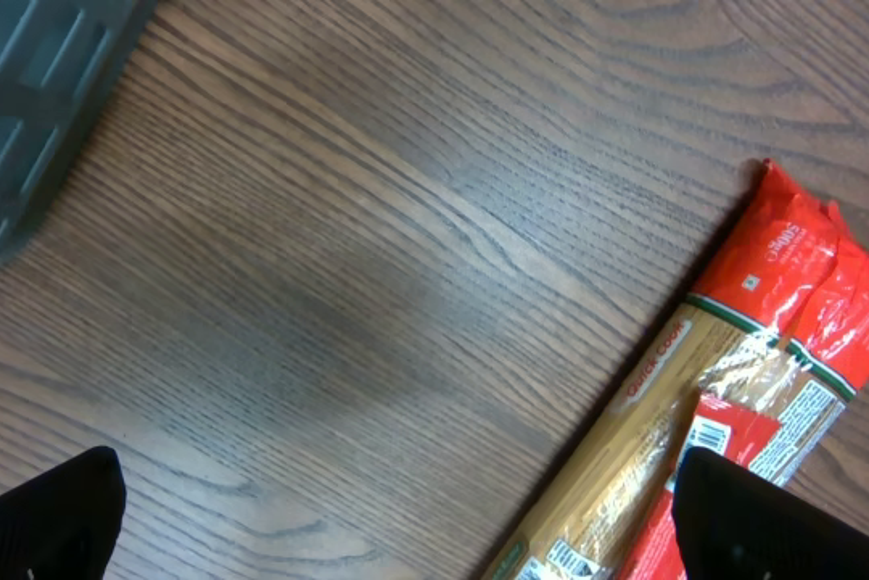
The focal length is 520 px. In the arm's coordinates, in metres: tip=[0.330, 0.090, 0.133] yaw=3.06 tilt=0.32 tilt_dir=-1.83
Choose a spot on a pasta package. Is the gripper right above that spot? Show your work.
Pasta package: pixel (781, 329)
Spot straight below the gripper: (371, 323)
Error right in the picture ≈ 0.164 m
Error up in the picture ≈ 0.004 m
Picture right, in the arm's axes = (cos(yaw), sin(yaw)) = (cos(3.06), sin(3.06)) = (-0.997, 0.082)
Picture up, in the arm's axes = (-sin(yaw), cos(yaw)) = (-0.082, -0.997)
Move = error right * picture right + error up * picture up = 0.164 * (-0.997, 0.082) + 0.004 * (-0.082, -0.997) = (-0.164, 0.009) m
New position = tip + move = (0.330, 0.090) + (-0.164, 0.009) = (0.166, 0.099) m
Distance to move = sqrt((-0.164)^2 + 0.009^2) = 0.164 m
Lined up (within 0.02 m)? 0.164 >= 0.02, so no
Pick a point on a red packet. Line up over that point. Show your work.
Red packet: pixel (731, 429)
Spot straight below the gripper: (371, 323)
Error right in the picture ≈ 0.142 m
Error up in the picture ≈ -0.035 m
Picture right, in the arm's axes = (cos(yaw), sin(yaw)) = (cos(3.06), sin(3.06)) = (-0.997, 0.082)
Picture up, in the arm's axes = (-sin(yaw), cos(yaw)) = (-0.082, -0.997)
Move = error right * picture right + error up * picture up = 0.142 * (-0.997, 0.082) + (-0.035) * (-0.082, -0.997) = (-0.139, 0.047) m
New position = tip + move = (0.330, 0.090) + (-0.139, 0.047) = (0.191, 0.137) m
Distance to move = sqrt((-0.139)^2 + 0.047^2) = 0.147 m
Already lined up (within 0.02 m)? 0.147 >= 0.02, so no
